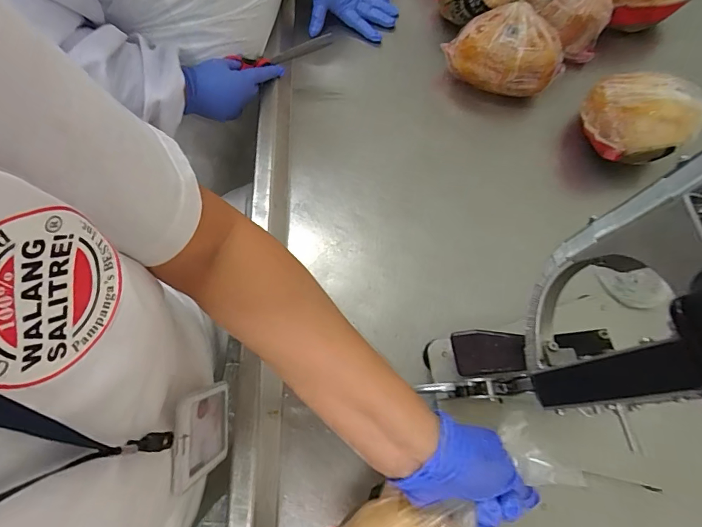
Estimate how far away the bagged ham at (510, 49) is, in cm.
64.3
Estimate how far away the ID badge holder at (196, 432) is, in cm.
35.0
